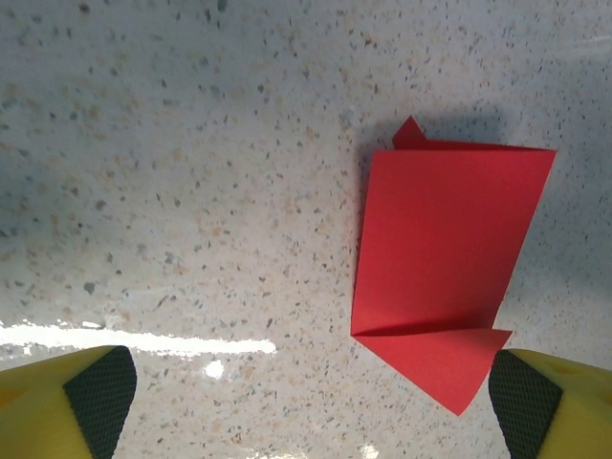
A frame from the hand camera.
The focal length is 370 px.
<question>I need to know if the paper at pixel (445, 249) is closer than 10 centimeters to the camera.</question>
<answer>No.</answer>
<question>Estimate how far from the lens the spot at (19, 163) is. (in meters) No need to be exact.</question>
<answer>Approximately 0.11 meters.</answer>
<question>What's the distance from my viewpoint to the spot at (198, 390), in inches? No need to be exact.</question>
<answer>Close to 6 inches.</answer>
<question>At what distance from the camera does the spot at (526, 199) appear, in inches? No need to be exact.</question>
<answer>About 7 inches.</answer>
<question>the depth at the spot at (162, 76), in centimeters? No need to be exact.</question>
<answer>The camera is 12 centimeters from the spot at (162, 76).</answer>
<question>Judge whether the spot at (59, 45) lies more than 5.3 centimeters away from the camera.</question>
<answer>Yes.</answer>
